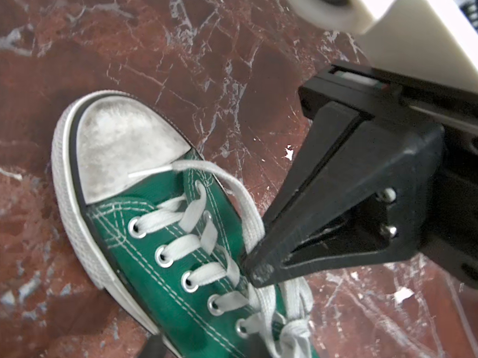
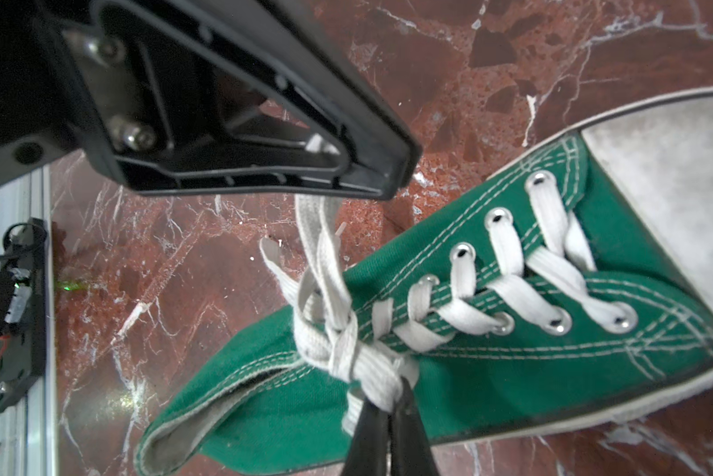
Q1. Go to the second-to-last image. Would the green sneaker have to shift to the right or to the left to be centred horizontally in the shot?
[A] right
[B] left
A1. A

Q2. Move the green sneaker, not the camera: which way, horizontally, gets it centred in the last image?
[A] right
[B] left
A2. B

